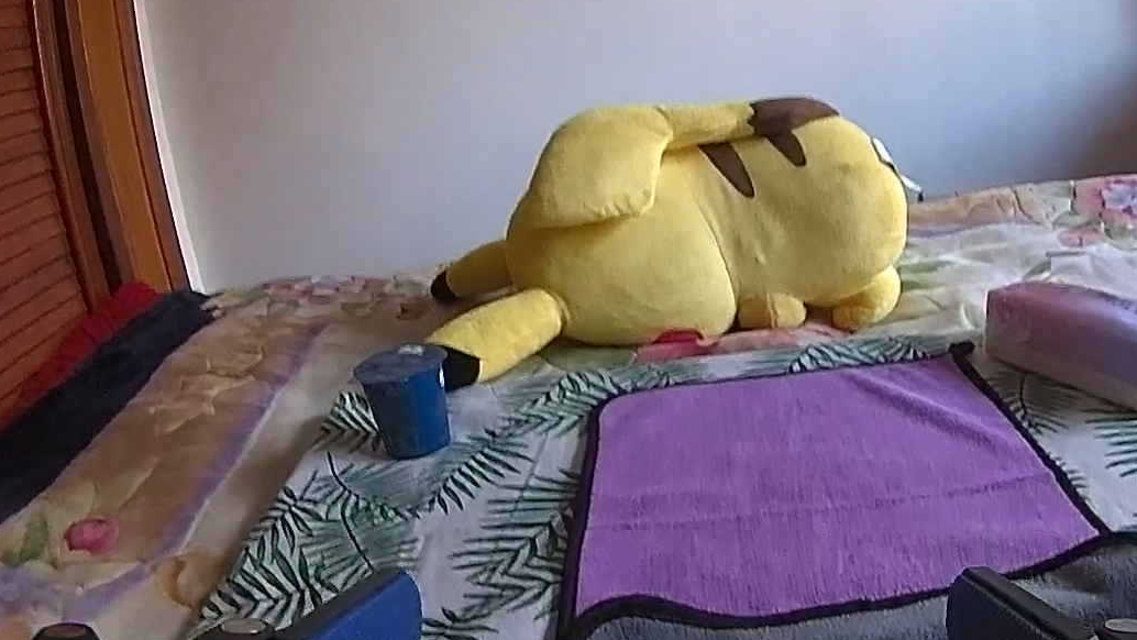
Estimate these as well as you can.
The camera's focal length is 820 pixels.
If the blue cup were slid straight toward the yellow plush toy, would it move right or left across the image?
right
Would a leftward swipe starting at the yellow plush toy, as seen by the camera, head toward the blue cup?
yes
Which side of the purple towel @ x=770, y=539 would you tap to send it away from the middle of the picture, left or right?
left
